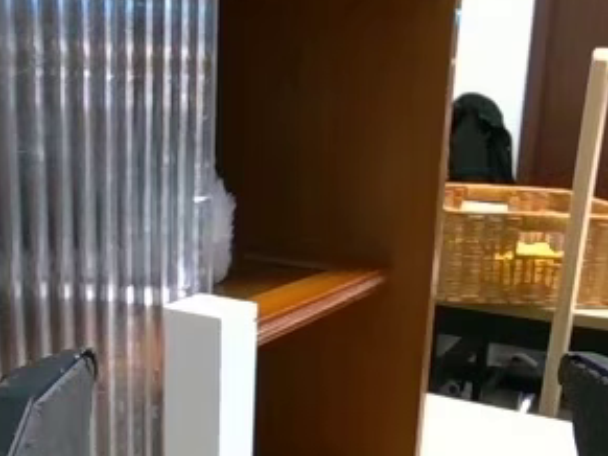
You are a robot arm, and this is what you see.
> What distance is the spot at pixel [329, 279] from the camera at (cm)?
44.0 cm
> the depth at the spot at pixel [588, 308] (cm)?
106.8 cm
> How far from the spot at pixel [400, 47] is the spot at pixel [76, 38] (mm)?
277 mm
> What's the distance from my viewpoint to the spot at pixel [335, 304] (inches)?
13.5 in
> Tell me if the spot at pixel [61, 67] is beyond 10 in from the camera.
nope
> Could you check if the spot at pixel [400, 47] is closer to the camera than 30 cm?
nope
